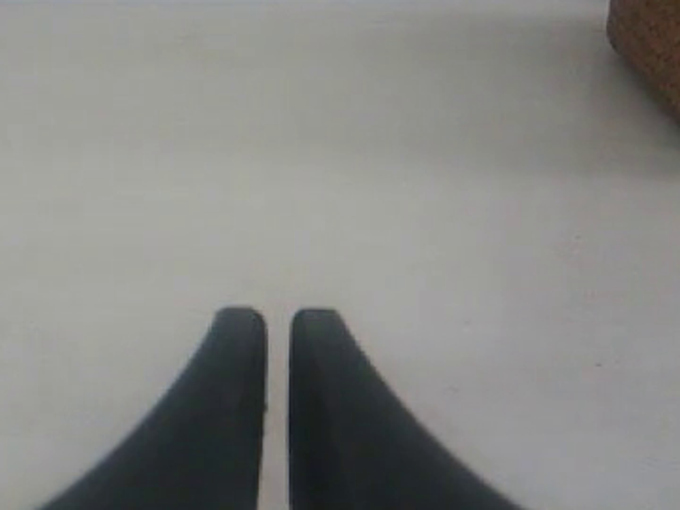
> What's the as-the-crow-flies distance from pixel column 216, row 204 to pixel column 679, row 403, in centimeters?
roughly 22.3 centimeters
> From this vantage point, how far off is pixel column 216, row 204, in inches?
Approximately 18.0 inches.
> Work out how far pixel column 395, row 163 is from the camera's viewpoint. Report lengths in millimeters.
Roughly 491 millimeters.
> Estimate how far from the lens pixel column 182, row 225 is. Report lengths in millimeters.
Around 443 millimeters.
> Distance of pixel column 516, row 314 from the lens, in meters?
The camera is 0.403 meters from pixel column 516, row 314.
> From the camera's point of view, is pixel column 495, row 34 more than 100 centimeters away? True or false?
False.
